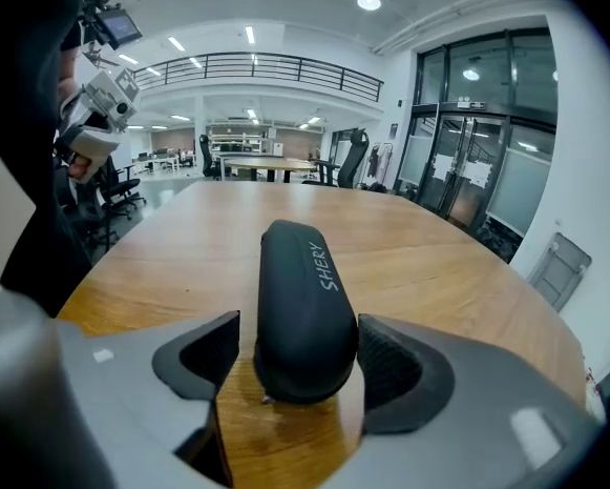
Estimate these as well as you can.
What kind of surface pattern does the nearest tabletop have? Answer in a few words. Light brown wood grain
Next, the distance between the surface at x=421, y=286 and the case at x=302, y=289. No need to be exact. Reply in plain English. Approximately 198 millimetres.
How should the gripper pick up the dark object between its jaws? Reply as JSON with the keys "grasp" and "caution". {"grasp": "Close both jaws evenly on its long sides", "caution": "Squeeze gently so it isn't crushed, and lift it straight up off the table"}
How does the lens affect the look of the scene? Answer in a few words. Wide-angle, fisheye-like distortion
